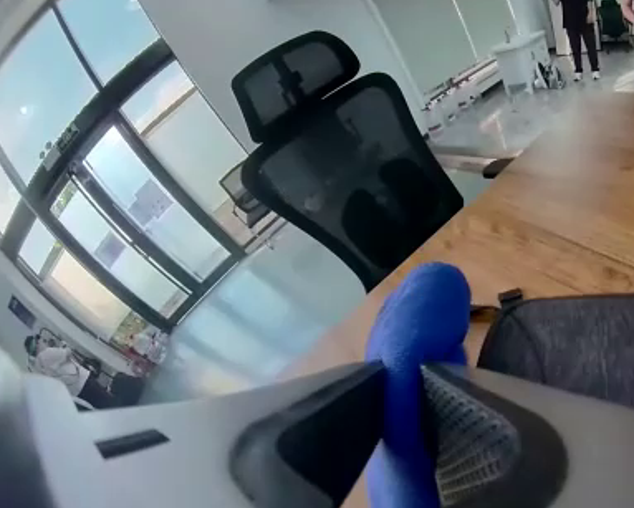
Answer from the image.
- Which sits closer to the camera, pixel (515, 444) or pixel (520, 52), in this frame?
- Pixel (515, 444).
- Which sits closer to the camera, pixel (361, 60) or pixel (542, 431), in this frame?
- Pixel (542, 431).
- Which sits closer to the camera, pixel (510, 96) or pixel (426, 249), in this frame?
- Pixel (426, 249).
